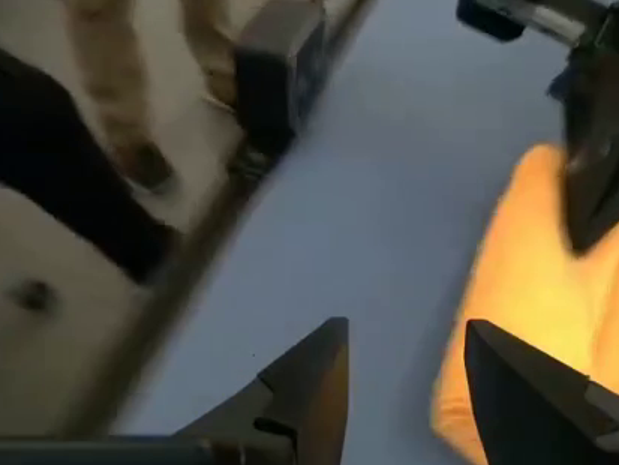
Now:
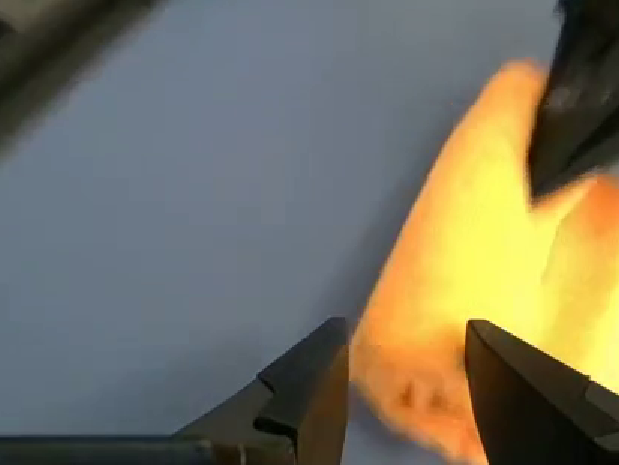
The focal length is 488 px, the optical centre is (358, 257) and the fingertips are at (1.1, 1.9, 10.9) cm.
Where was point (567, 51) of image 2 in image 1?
[571, 123]
